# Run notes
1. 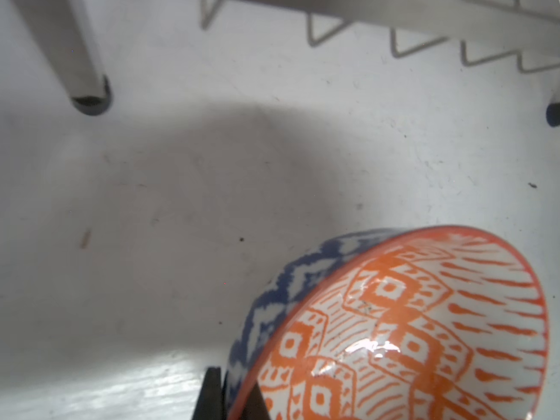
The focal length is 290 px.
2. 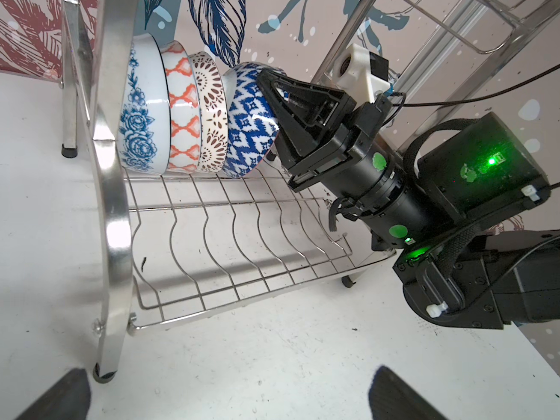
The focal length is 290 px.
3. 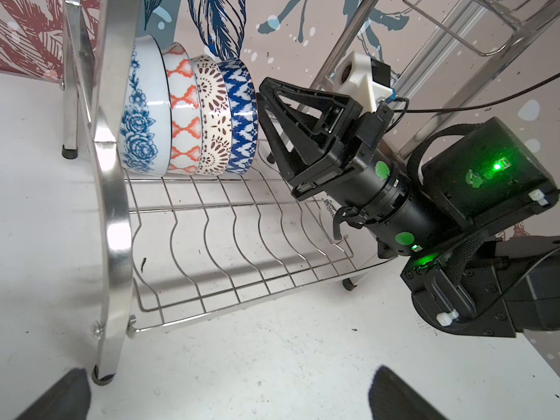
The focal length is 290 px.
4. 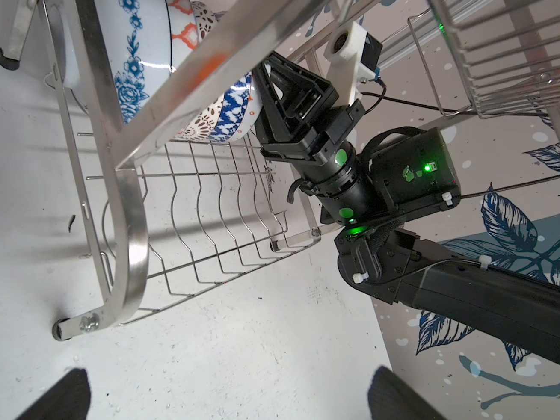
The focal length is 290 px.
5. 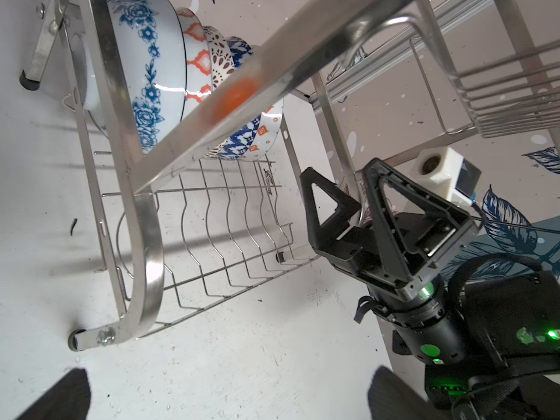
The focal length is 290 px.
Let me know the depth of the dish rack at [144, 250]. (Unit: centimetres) approximately 13.4 cm
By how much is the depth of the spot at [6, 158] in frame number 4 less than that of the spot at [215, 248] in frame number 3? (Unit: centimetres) 12.5 cm
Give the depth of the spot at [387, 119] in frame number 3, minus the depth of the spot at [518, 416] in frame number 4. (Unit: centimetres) -39.2 cm
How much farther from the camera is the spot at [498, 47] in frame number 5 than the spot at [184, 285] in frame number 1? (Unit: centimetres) 53.0 cm
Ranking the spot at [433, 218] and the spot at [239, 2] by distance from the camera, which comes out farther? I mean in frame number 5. the spot at [239, 2]
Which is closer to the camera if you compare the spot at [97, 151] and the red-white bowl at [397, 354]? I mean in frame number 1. the spot at [97, 151]
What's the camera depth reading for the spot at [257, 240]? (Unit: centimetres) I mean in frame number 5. approximately 44.2 cm
